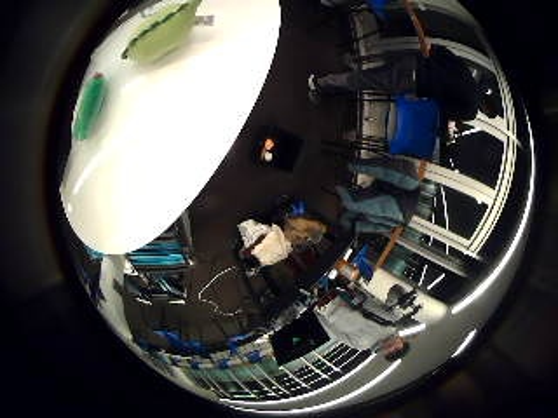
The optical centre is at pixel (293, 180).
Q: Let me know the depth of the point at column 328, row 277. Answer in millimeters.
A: 826 millimeters
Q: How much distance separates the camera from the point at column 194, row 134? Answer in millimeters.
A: 207 millimeters
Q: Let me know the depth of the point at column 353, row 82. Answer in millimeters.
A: 849 millimeters
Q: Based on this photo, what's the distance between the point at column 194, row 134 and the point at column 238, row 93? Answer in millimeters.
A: 123 millimeters
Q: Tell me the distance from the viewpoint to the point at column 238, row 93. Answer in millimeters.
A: 228 millimeters
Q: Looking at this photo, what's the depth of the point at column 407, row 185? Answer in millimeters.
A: 816 millimeters
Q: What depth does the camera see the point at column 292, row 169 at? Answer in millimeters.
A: 1001 millimeters
